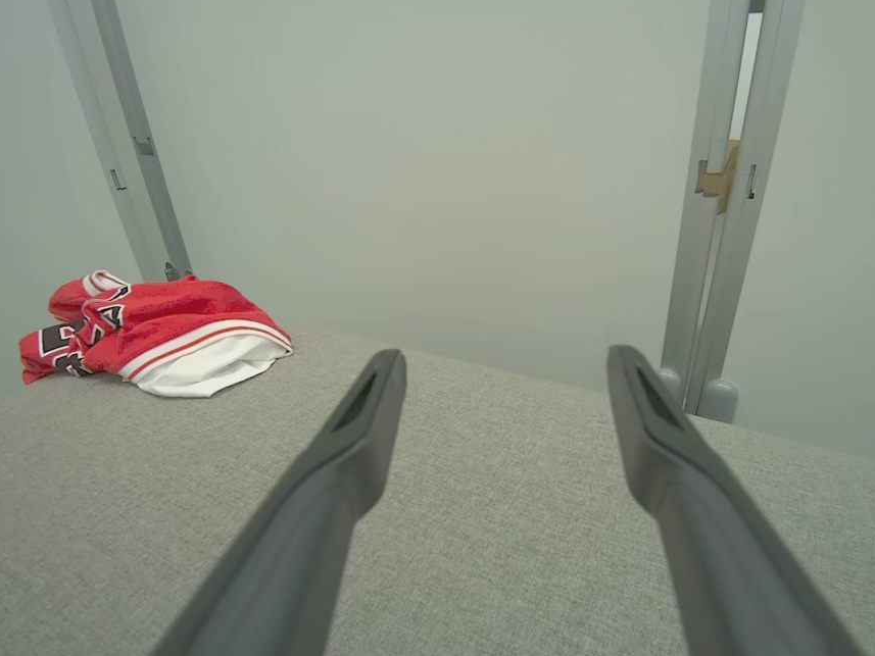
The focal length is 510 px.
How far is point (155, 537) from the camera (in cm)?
26.9
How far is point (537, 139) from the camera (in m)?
0.609
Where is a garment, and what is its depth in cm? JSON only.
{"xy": [151, 334], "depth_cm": 41.4}
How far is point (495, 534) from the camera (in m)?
0.264
